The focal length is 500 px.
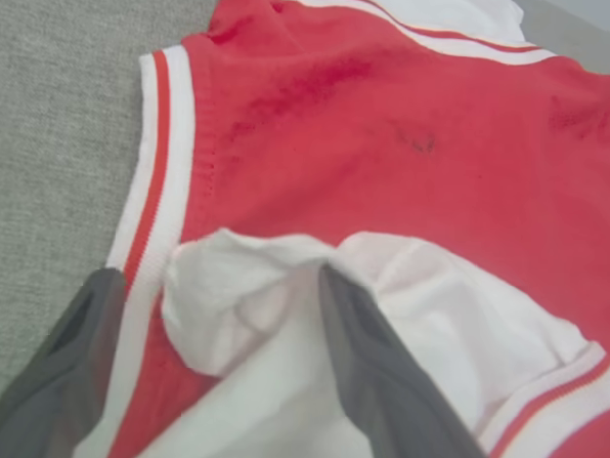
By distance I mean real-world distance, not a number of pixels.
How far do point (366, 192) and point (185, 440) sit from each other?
98 millimetres

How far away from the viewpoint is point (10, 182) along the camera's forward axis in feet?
0.41

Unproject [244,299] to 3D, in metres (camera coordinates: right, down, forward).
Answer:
(-0.014, 0.016, 0.114)

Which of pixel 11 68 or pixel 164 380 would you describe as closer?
pixel 164 380

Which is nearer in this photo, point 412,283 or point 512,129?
point 412,283

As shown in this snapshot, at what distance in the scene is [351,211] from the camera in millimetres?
162

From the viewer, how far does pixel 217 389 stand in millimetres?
110

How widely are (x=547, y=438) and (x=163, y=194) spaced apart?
0.12 meters

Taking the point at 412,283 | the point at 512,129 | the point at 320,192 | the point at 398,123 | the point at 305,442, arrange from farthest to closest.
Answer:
1. the point at 512,129
2. the point at 398,123
3. the point at 320,192
4. the point at 412,283
5. the point at 305,442

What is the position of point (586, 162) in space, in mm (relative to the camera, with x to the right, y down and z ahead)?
(123, -29, 236)

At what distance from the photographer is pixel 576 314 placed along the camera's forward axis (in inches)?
7.27

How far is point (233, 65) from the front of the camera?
0.16m

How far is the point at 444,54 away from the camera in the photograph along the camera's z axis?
0.736 feet

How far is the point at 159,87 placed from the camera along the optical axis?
5.82 inches

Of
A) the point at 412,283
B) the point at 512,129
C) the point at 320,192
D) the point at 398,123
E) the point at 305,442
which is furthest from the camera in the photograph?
the point at 512,129

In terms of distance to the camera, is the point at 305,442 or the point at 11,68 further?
the point at 11,68

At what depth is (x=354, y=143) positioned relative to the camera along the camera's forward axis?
174 mm

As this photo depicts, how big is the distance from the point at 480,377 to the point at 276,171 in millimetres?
82

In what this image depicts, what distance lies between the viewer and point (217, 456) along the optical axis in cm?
10.6

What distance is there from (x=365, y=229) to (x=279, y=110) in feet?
0.16

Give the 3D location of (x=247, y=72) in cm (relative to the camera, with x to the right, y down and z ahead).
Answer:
(-1.9, -5.0, 16.0)

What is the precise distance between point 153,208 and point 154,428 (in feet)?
0.18

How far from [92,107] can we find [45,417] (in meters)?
0.11
